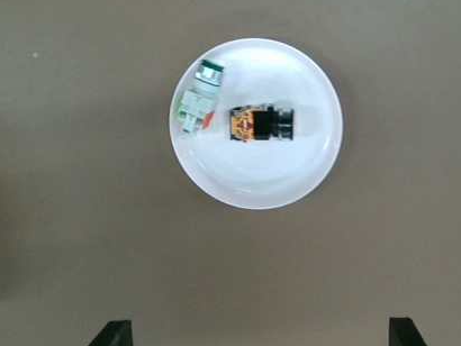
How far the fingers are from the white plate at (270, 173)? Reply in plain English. That's about 13.1 inches.
